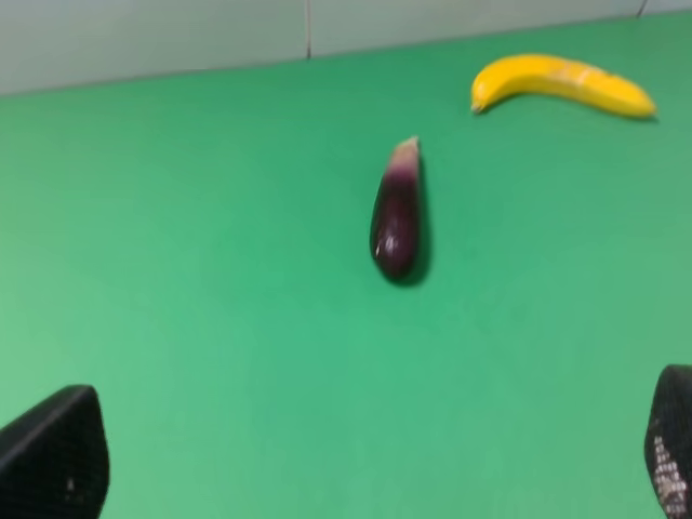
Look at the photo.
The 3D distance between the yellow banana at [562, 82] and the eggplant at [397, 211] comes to 0.261m.
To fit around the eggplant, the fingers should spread 0.038m.
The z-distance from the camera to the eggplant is 0.550m.
